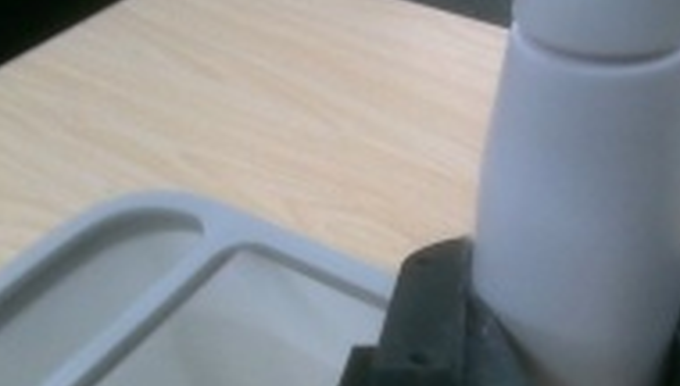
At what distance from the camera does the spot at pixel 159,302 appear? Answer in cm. It's 17.1 cm away.
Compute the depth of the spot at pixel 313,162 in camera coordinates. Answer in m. The depth is 0.376 m.
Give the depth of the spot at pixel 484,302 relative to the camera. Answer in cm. The depth is 8.9 cm.
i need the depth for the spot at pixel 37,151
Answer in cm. Roughly 42.5 cm.
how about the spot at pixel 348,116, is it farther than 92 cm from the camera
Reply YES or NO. NO
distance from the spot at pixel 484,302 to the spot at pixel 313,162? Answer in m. The distance is about 0.290 m.
